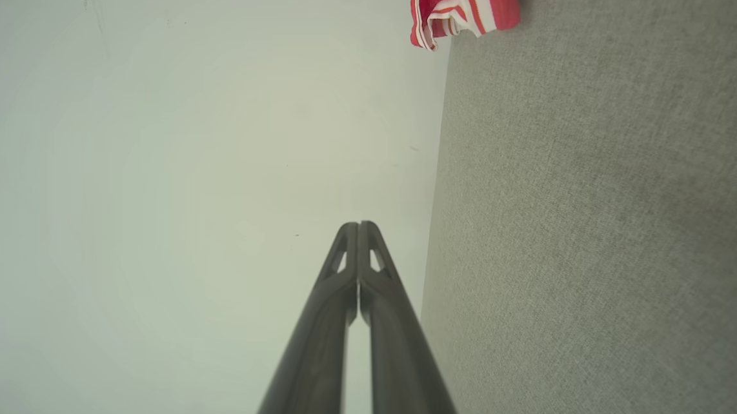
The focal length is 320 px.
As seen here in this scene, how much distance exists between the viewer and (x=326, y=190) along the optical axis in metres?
0.61

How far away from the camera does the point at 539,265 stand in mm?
206

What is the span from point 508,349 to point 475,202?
13.6cm

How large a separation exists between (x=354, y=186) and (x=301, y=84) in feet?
0.65

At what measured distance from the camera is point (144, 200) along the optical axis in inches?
22.55

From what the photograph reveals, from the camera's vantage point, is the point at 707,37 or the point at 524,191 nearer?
the point at 707,37

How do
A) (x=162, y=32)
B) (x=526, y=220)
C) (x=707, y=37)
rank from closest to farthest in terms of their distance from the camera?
1. (x=707, y=37)
2. (x=526, y=220)
3. (x=162, y=32)

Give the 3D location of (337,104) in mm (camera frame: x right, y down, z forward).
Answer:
(-54, -178, 557)

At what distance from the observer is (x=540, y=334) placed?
0.673 ft

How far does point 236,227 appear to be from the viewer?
602 mm

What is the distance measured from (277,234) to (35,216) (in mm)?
435

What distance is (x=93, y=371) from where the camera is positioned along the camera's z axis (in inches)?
27.42

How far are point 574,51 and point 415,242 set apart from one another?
1.695 ft

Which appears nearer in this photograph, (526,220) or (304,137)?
(526,220)

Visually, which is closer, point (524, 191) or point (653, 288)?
point (653, 288)

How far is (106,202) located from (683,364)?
754mm

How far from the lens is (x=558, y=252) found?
18.9 cm

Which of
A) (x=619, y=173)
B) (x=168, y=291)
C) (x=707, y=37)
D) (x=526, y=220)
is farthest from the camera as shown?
(x=168, y=291)

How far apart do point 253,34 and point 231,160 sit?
211 mm

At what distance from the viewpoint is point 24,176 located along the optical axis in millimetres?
528

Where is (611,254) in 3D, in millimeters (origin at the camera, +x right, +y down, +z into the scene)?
(120, 23, 152)

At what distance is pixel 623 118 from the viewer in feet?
0.48

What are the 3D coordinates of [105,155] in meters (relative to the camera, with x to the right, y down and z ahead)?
(-0.452, -0.089, 0.541)
